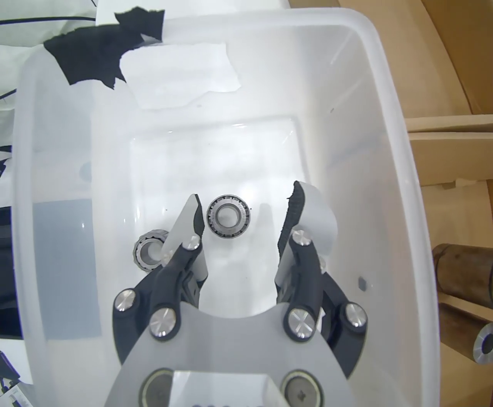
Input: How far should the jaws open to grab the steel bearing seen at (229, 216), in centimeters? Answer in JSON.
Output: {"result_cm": 3.9}
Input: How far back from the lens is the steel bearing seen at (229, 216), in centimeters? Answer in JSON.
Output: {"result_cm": 17.1}
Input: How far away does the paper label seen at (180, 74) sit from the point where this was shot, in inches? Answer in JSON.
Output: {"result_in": 4.5}
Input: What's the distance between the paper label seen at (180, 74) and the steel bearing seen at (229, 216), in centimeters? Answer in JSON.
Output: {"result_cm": 11.5}
